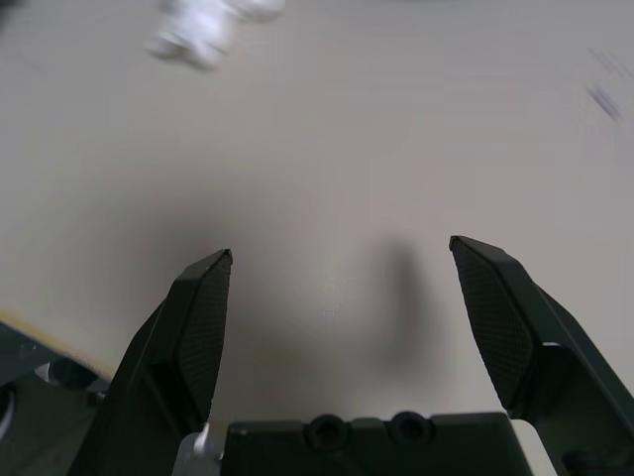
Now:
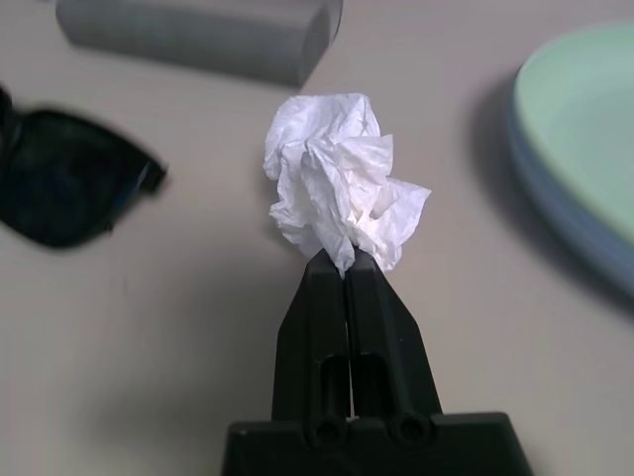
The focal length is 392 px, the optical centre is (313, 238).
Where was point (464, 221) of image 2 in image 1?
out of view
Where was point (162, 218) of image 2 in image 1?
[28, 15]
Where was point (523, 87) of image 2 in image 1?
out of view
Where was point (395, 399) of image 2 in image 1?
on the gripper
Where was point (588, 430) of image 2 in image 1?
[308, 40]
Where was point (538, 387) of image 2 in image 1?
[283, 30]
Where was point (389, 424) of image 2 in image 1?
on the gripper
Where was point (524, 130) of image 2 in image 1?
out of view
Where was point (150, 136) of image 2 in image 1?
out of view
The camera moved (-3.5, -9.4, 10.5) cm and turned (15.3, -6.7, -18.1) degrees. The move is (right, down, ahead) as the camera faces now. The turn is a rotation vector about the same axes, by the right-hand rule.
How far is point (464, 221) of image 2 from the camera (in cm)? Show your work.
In image 1: out of view, so can't triangulate
Depth ≈ 16.2 cm
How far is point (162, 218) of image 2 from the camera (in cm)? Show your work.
In image 1: (28, 15)
Lens distortion: small
With the camera's turn undone = (28, 15) rotated by (-15.3, 6.7, 18.1) degrees = (173, 90)
Shift in y = 90 − 218 = -128 px
Pixels from centre = 90 − 238 = -148 px
Depth = (focal length × move down − pixels from centre × move ahead) / shift = (392 × (-9.4) − (-148) × 10.5) / (-128) = (-3684.8 − (-1554)) / (-128) = -2130.8 / (-128) = 16.6 cm
